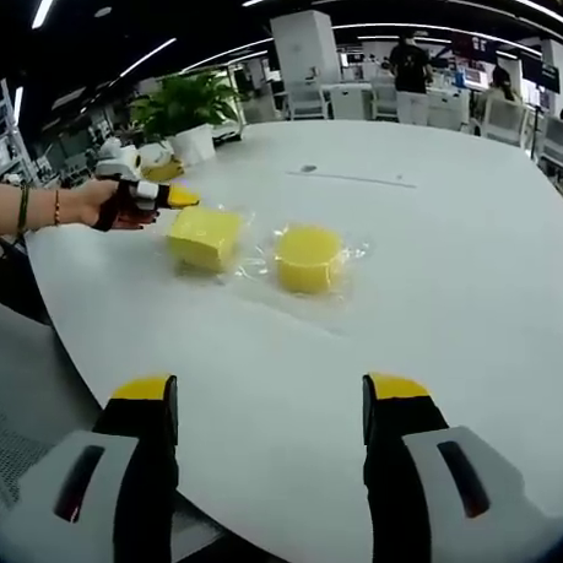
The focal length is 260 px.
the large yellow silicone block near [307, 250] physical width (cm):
7
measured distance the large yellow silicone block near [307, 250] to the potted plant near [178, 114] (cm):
65
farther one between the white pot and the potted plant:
white pot
